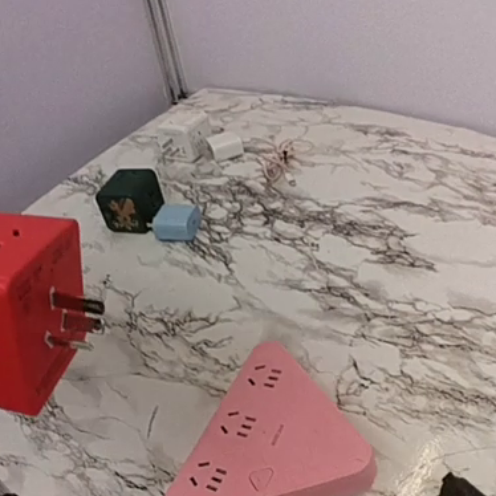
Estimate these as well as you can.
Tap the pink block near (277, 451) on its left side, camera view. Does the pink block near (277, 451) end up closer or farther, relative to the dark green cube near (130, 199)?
Farther.

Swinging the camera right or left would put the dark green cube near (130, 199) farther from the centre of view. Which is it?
Right.

